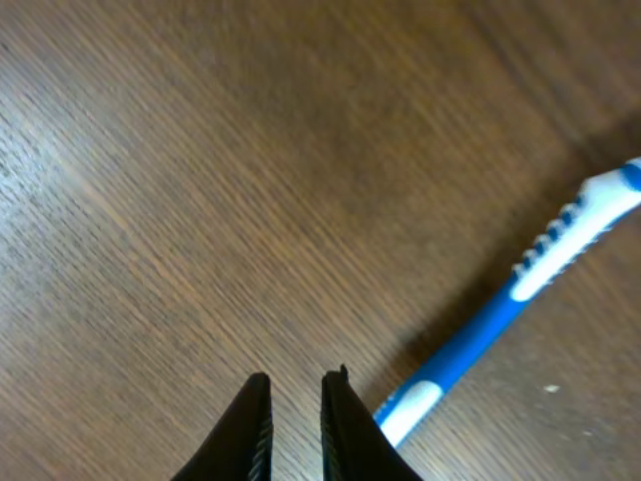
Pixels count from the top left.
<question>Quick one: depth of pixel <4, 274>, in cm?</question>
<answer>Approximately 13.5 cm.</answer>
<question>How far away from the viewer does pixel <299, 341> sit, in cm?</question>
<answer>Approximately 13.1 cm.</answer>
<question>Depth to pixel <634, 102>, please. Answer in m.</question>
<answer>Approximately 0.111 m.</answer>
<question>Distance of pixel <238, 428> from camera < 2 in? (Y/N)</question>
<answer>N.</answer>
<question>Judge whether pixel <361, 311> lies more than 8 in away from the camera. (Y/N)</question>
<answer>N.</answer>
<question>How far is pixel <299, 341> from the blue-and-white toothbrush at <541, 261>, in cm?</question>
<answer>Approximately 7.0 cm.</answer>
